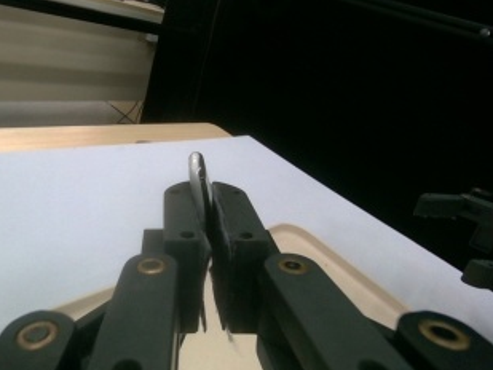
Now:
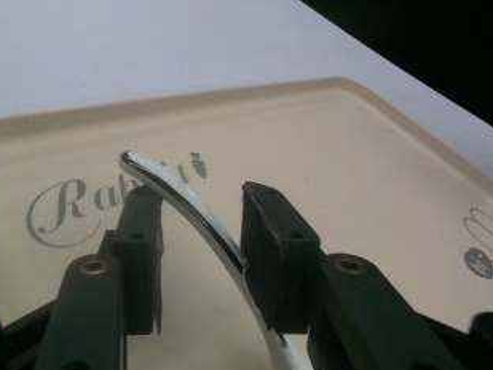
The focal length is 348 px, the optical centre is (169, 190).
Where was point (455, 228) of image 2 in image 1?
hidden
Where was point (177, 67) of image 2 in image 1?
hidden
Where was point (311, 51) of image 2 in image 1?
[263, 195]
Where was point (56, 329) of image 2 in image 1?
on the gripper
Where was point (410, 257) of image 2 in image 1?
out of view
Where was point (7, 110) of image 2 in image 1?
[36, 300]
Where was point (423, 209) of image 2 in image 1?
hidden
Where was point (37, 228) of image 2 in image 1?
out of view
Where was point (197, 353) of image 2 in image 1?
out of view
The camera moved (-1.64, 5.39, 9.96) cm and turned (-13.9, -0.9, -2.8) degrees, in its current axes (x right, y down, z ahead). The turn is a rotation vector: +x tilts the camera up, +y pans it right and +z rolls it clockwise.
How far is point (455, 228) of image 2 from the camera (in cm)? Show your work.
Same point in image 1: hidden, so can't triangulate
Depth ≈ 24.1 cm
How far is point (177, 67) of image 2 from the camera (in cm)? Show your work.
Same point in image 1: hidden, so can't triangulate
Depth ≈ 26.7 cm
